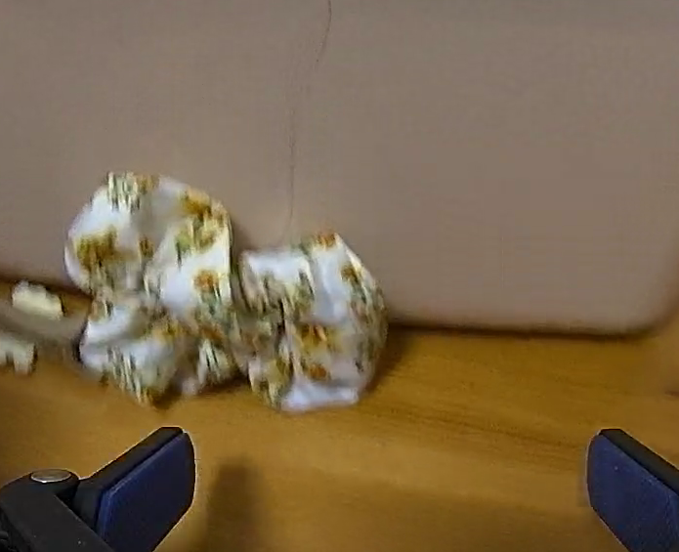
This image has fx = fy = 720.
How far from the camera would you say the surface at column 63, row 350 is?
204 mm.
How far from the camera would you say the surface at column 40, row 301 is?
212 mm.
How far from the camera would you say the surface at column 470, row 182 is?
173 mm.
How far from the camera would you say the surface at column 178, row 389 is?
199 mm.
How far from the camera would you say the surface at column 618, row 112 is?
157 mm.
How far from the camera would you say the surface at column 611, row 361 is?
217 mm.
